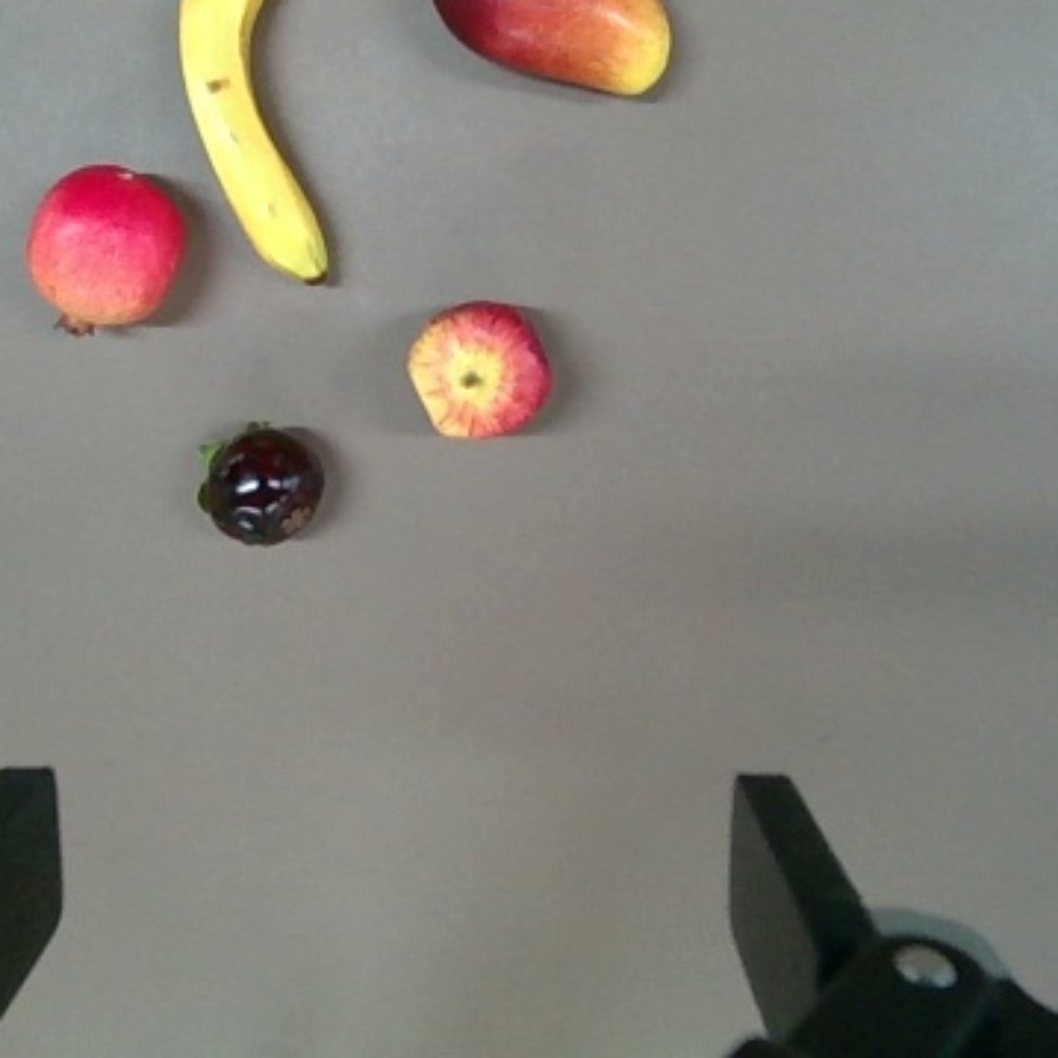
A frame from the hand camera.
Prompt: If you reflected this image in a mirror held along its bottom edge, would the reflection show the larger pink-red round fruit at <104, 246> to the right or left of the red-and-yellow mango-like fruit at <549, 7>?
Response: left

Prompt: Knock the larger pink-red round fruit at <104, 246> into the red-and-yellow mango-like fruit at <549, 7>: which way does the red-and-yellow mango-like fruit at <549, 7> go on camera, left or right?
Response: right

Prompt: Suppose the image is mirrored top-to-bottom; is the red-and-yellow mango-like fruit at <549, 7> then positioned higher in it than the larger pink-red round fruit at <104, 246>?
Response: no

